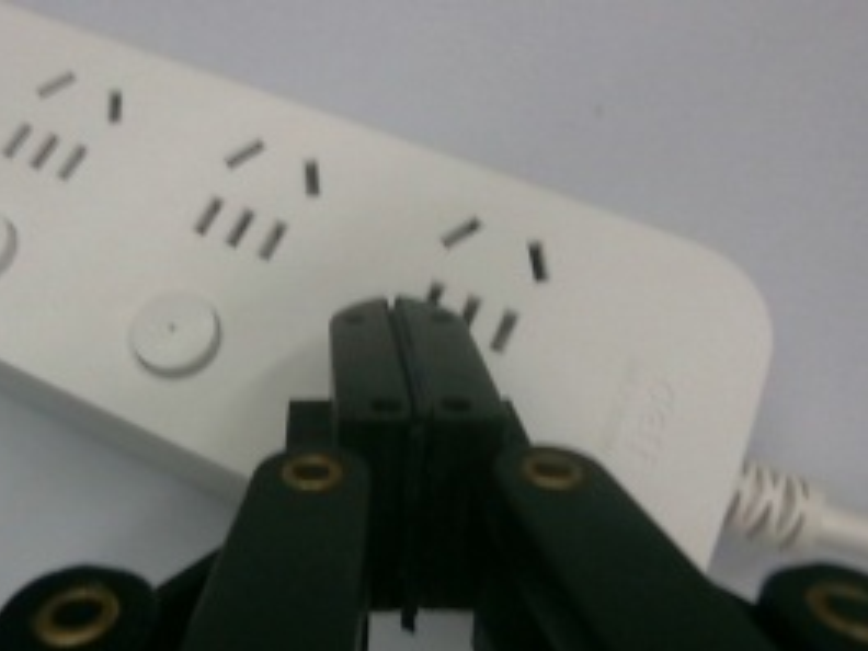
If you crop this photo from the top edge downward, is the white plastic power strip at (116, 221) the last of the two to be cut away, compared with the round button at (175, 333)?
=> no
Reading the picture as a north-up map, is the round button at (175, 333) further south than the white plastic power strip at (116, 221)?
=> yes
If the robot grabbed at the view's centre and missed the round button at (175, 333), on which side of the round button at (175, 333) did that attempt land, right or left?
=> right
